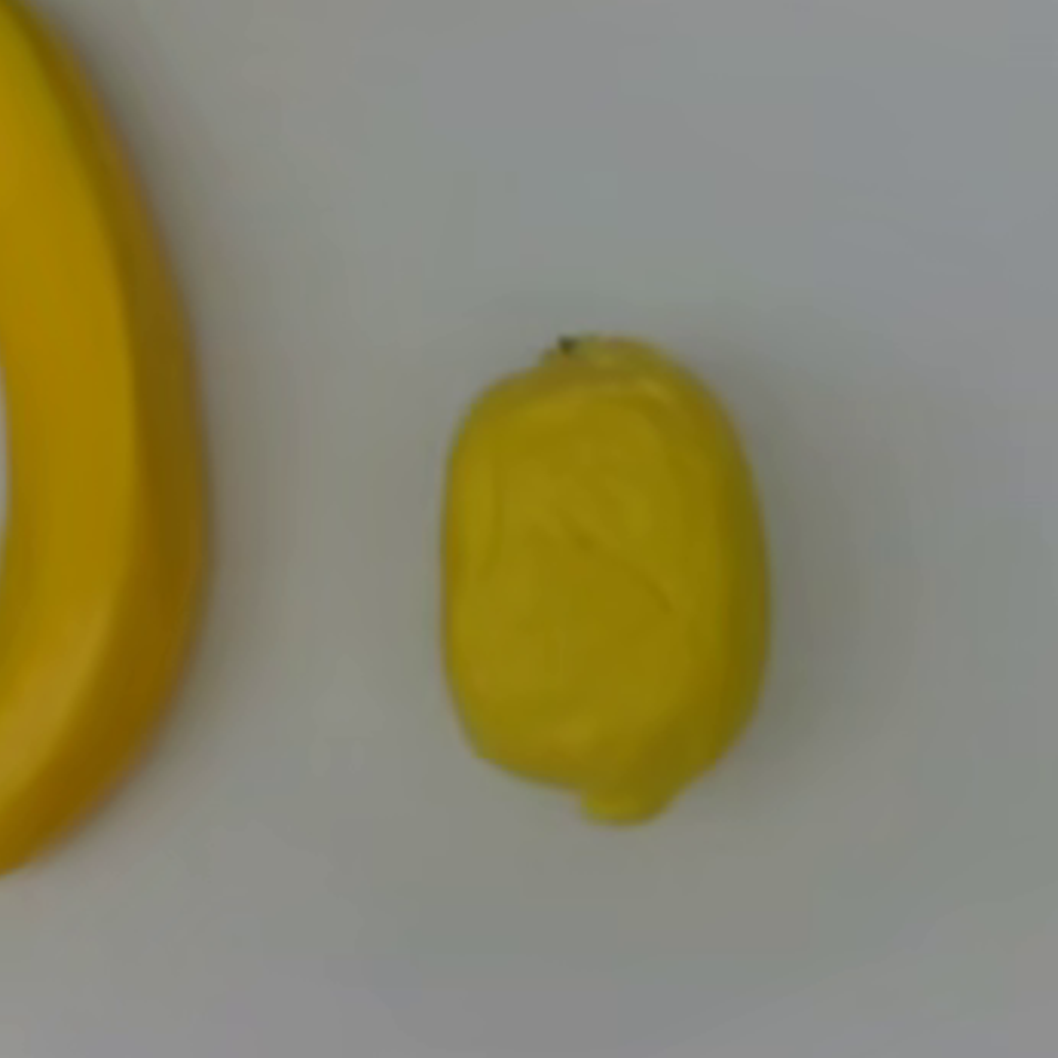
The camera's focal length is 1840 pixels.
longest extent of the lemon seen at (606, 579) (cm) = 8.7
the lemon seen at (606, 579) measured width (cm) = 5.6
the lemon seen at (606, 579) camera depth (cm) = 30.7
